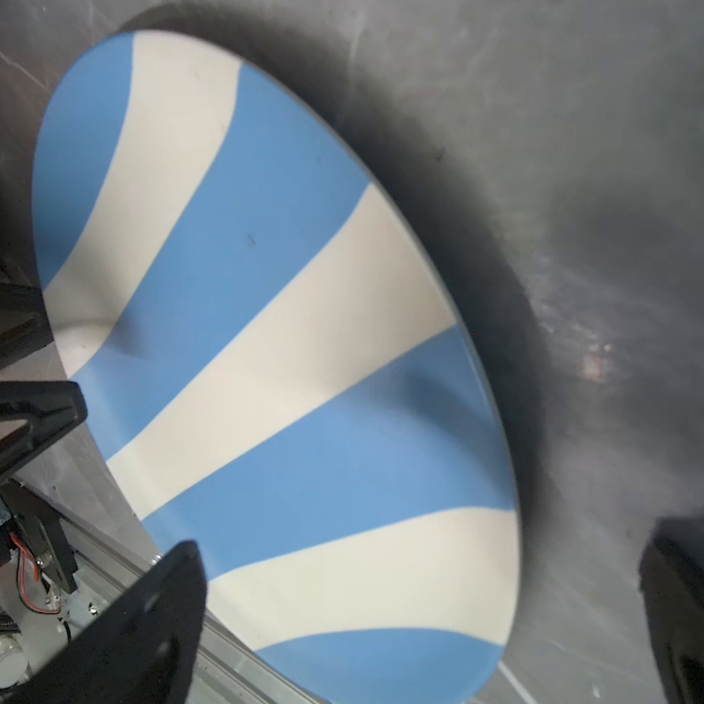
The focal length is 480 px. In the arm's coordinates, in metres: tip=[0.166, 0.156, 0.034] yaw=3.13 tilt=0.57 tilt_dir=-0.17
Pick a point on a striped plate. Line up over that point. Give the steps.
Striped plate: at (263, 346)
Going straight down, the gripper lands at: (475, 498)
Gap right in the picture ≈ -0.070 m
Gap up in the picture ≈ 0.016 m
Picture right, in the arm's axes = (cos(yaw), sin(yaw)) = (cos(3.13), sin(3.13)) = (-1.000, 0.012)
Picture up, in the arm's axes = (-sin(yaw), cos(yaw)) = (-0.012, -1.000)
Move = gap right × picture right + gap up × picture up = -0.070 × (-1.000, 0.012) + 0.016 × (-0.012, -1.000) = (0.070, -0.017) m
Target = tip + move = (0.166, 0.156) + (0.070, -0.017) = (0.236, 0.139) m
Distance to move = √(0.070² + (-0.017)²) = 0.072 m
Lined up already (within 0.02 m)? 0.072 ≥ 0.02, so no
